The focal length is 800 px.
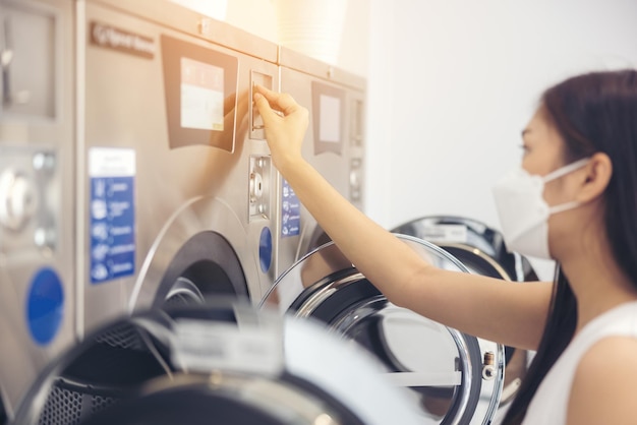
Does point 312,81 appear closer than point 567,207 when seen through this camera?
No

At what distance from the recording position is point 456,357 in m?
1.88

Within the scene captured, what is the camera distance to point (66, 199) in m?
1.07

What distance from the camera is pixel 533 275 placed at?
2764 mm

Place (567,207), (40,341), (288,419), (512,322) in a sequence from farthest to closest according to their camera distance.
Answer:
(512,322) → (567,207) → (40,341) → (288,419)

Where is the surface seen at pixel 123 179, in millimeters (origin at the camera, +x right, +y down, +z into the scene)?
(-291, -49, 1186)

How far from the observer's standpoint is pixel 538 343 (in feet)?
5.22

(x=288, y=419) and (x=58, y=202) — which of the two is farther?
(x=58, y=202)

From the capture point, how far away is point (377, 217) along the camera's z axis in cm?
347

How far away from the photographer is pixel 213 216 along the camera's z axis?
147cm

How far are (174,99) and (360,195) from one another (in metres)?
1.20

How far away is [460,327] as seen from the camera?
166cm

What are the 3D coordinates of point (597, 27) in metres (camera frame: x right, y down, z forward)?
(1.19, -0.79, 3.39)

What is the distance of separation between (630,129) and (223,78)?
720mm

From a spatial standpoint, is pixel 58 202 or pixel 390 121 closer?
pixel 58 202

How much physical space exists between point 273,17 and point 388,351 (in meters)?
1.13

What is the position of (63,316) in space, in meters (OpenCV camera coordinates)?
(-0.35, 0.14, 1.08)

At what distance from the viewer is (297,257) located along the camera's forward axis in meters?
1.94

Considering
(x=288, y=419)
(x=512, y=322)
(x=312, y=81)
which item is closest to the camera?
(x=288, y=419)

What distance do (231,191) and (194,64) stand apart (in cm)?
28

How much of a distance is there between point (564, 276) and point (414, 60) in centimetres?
224

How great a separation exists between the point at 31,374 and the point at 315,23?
1.45m

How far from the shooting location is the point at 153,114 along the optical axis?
126 cm
